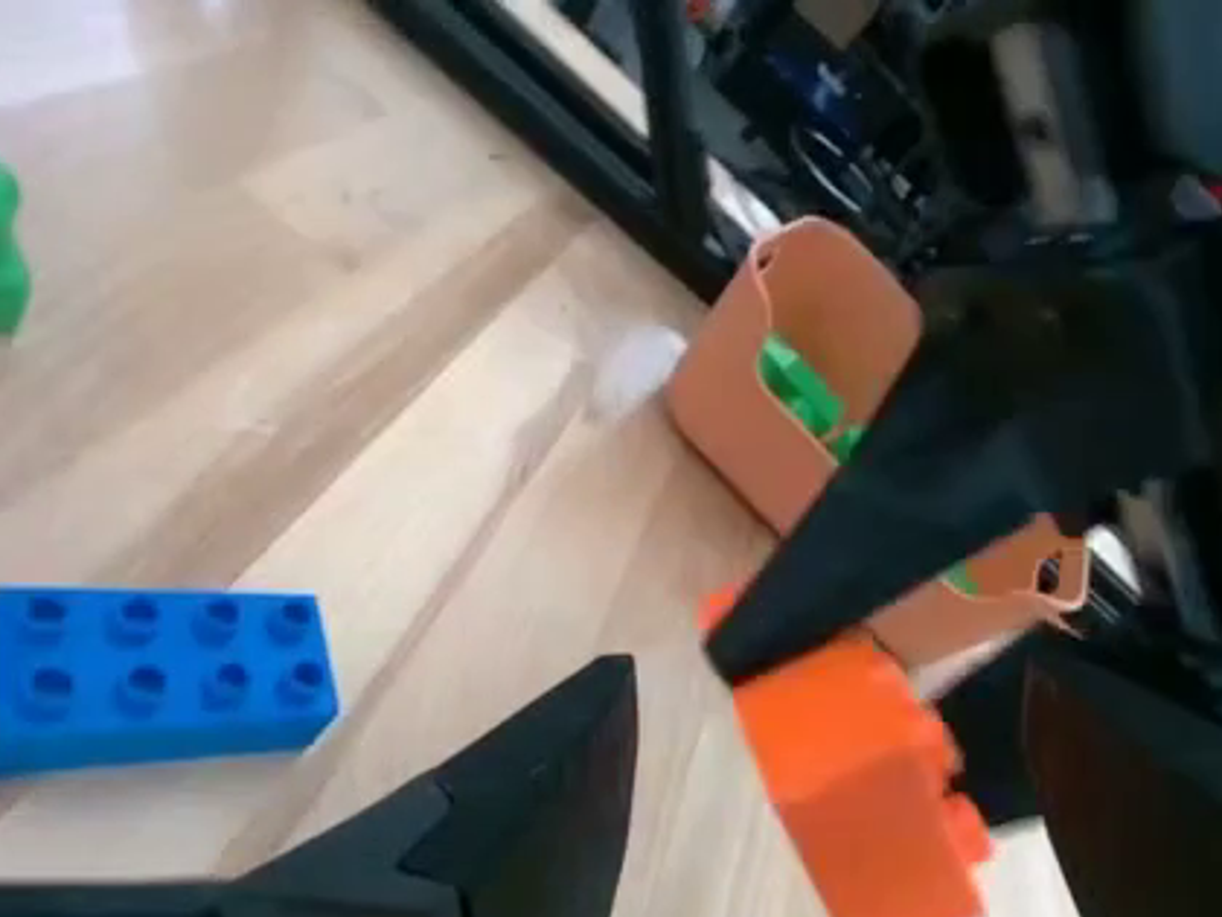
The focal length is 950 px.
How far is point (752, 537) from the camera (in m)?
0.408
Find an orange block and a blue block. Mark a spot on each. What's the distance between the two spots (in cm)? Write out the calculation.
Orange block: pixel (845, 737), depth: about 12.1 cm
Blue block: pixel (129, 673), depth: about 18.6 cm
Offset across the image: about 13.4 cm
Depth offset = 18.6 - 12.1 = 6.5 cm
Distance = sqrt(offset across the image^2 + depth offset^2) = sqrt(13.4^2 + 6.5^2) = 14.9 cm
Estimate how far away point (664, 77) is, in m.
0.449
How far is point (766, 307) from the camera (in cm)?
36.1
